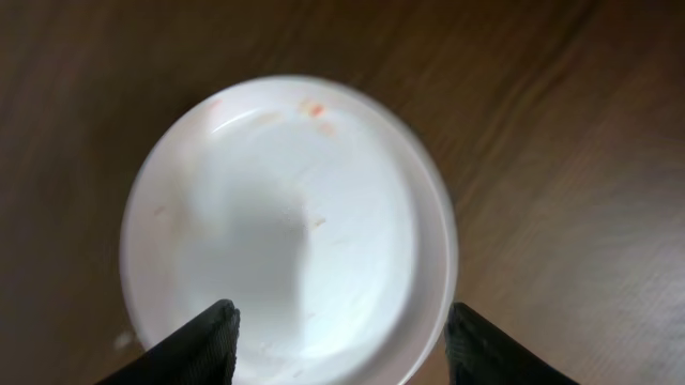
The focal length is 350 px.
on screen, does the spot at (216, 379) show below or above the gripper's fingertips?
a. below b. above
a.
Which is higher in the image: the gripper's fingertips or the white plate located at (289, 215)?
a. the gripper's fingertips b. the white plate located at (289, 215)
b.
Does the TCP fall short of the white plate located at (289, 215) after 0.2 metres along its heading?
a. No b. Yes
a.
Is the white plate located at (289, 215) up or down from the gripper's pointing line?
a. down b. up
a.
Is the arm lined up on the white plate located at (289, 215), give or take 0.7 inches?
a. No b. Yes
a.
